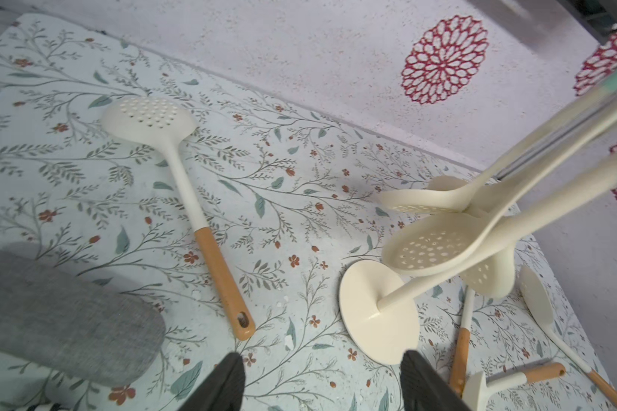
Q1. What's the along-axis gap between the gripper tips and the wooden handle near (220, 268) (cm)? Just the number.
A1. 16

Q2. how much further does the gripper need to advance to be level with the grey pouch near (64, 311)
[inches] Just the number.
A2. 3

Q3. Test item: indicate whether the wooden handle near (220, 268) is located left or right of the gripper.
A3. left

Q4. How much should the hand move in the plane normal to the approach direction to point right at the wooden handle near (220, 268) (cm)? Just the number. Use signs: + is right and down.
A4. [-12, 8]

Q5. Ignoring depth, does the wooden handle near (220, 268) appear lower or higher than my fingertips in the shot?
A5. higher

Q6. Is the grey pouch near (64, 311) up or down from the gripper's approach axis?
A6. down

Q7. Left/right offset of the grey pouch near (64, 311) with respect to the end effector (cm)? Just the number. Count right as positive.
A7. -21

